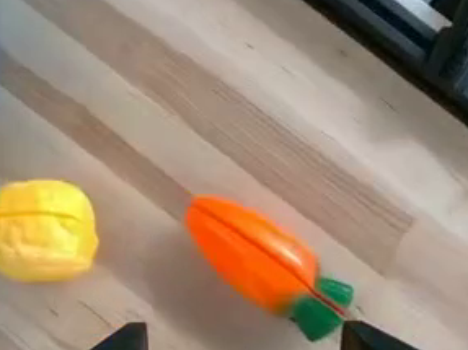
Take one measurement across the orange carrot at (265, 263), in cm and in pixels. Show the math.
Physical span ≈ 3.7 cm
Endpoints: (242, 296), (287, 232)
Apparent span = √((287 - 242)² + (296 - 232)²) = 78 px
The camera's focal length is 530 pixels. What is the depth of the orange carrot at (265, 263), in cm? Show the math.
Depth = focal length × physical span / apparent span = 530 × 3.7 / 78 = 25.1 cm
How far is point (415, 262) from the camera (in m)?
0.287
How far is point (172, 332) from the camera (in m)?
0.277
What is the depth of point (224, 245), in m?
0.252
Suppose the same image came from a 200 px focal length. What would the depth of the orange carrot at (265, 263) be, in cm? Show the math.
Depth = focal length × physical span / apparent span = 200 × 3.7 / 78 = 9.5 cm
